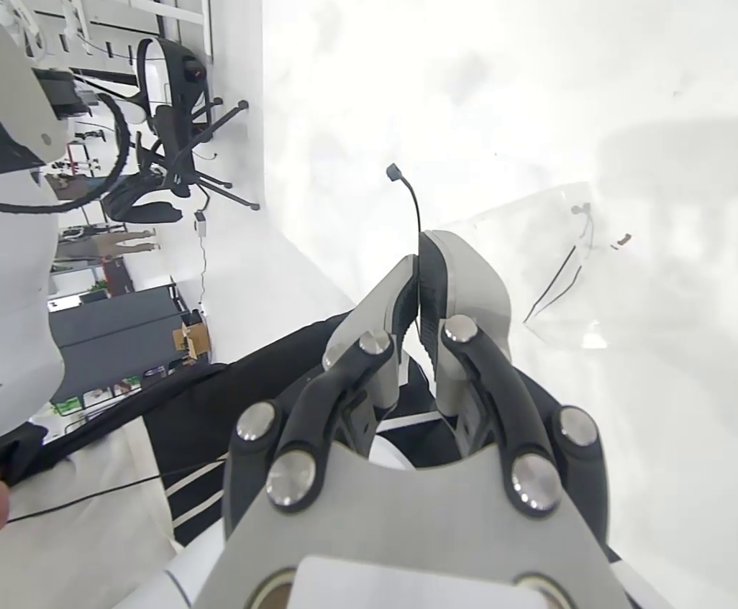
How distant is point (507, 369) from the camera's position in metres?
0.078

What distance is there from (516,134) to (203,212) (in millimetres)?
3720

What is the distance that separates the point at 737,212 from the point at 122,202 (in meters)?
2.514

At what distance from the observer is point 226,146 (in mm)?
2383

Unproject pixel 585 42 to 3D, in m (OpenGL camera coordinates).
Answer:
(0.117, 0.142, -0.138)

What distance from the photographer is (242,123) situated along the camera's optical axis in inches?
82.28

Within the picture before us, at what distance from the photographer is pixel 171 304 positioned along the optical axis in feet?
14.635

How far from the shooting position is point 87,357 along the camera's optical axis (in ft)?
12.932

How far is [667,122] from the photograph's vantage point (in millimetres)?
125

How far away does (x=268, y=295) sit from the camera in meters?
2.637

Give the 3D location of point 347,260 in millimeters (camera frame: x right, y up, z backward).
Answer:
(-23, 56, -386)

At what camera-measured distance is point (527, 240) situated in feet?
0.662

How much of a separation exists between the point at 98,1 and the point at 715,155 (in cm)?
367.8

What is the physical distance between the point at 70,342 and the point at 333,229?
461.8 cm

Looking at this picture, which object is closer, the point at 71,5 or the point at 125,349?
the point at 71,5

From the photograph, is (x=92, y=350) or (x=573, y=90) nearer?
(x=573, y=90)

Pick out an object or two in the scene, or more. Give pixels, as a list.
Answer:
- clear plastic bag (568, 219)
- zip tie (413, 203)

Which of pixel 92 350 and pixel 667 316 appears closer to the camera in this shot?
pixel 667 316
